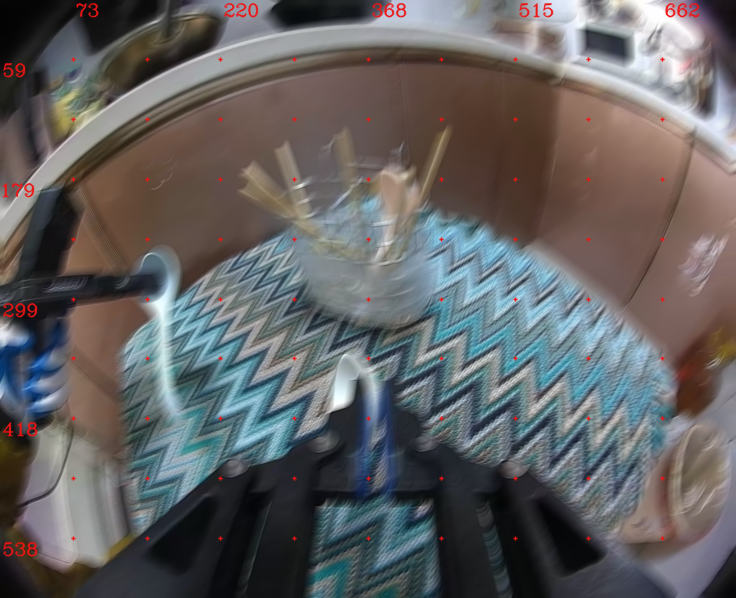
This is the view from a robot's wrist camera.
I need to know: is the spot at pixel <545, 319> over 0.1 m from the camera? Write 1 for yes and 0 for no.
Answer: 1
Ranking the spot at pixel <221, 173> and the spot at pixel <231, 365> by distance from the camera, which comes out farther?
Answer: The farther one is the spot at pixel <221, 173>.
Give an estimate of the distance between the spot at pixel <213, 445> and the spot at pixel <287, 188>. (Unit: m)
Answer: Roughly 0.396 m.
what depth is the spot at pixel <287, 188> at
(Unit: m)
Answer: 0.429 m from the camera.
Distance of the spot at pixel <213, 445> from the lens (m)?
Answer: It's 0.224 m away.
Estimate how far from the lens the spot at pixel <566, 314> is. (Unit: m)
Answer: Depth: 0.285 m.
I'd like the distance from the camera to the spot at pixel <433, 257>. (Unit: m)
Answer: The camera is 0.375 m from the spot at pixel <433, 257>.
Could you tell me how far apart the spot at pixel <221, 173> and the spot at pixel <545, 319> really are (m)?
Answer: Best guess: 0.491 m.
